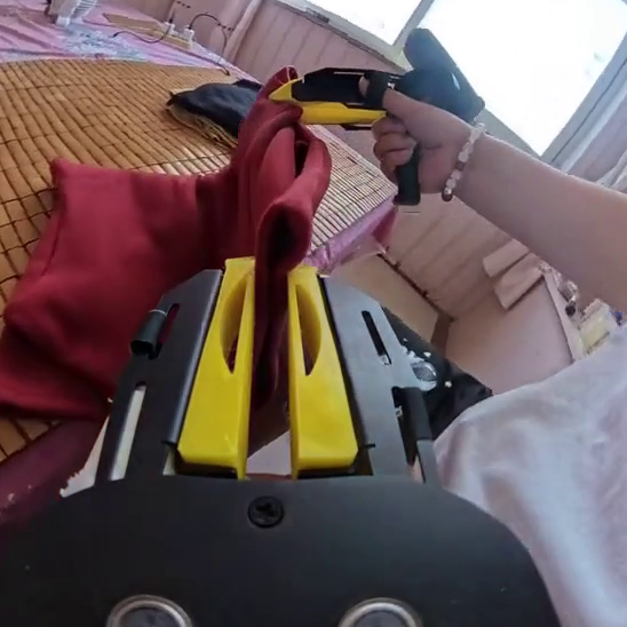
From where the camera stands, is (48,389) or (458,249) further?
(458,249)

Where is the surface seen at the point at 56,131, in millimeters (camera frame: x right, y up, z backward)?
(-578, 393, -495)

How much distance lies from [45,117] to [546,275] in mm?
2389

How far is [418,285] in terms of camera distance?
252.4cm

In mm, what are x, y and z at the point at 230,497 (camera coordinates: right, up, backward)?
(-14, -34, -54)

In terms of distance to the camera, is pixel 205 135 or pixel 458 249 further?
pixel 458 249

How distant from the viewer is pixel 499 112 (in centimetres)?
175.7

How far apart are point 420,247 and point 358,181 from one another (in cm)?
131.4

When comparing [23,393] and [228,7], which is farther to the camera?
[228,7]

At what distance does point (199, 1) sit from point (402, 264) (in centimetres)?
275.7

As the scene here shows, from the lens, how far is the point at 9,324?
0.28 meters

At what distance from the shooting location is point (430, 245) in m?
2.31

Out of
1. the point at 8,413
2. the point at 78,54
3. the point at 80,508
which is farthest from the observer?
the point at 78,54

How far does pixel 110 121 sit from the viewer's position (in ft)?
2.00

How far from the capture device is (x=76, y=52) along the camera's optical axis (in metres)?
0.72

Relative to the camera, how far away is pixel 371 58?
1752 millimetres

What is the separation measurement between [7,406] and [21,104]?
752mm

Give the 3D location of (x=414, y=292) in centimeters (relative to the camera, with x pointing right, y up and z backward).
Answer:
(82.3, 15.5, -256.0)

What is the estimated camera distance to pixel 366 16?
1.71m

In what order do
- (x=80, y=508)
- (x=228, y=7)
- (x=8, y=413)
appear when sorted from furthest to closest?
(x=228, y=7) > (x=8, y=413) > (x=80, y=508)

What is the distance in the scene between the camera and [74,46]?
74.2cm

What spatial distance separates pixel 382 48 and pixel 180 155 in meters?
2.02

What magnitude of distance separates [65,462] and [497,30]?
281.8 centimetres
